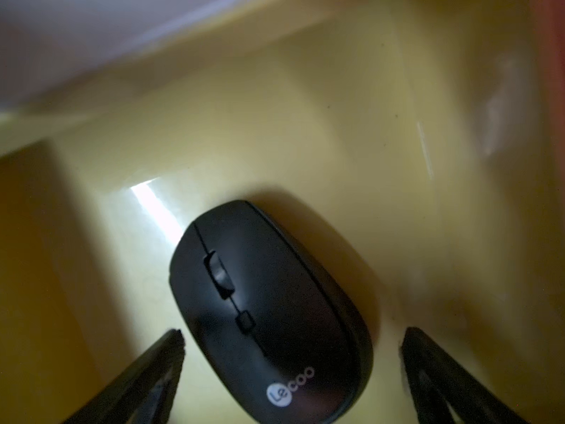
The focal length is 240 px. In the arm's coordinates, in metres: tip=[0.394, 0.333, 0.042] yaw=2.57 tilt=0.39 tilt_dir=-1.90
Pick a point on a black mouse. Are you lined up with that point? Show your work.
Black mouse: pixel (276, 324)
Spot straight below the gripper: (296, 344)
Gap right in the image ≈ -0.007 m
Gap up in the image ≈ 0.011 m
Image right, in the arm's axes = (cos(yaw), sin(yaw)) = (cos(2.57), sin(2.57)) = (-0.841, 0.541)
Image up, in the arm's axes = (-sin(yaw), cos(yaw)) = (-0.541, -0.841)
Move = gap right × image right + gap up × image up = -0.007 × (-0.841, 0.541) + 0.011 × (-0.541, -0.841) = (0.000, -0.013) m
New position = tip + move = (0.394, 0.333) + (0.000, -0.013) = (0.394, 0.320) m
Length of the move = √(0.000² + (-0.013)²) = 0.013 m
Lined up (within 0.02 m)? 0.013 < 0.02, so yes
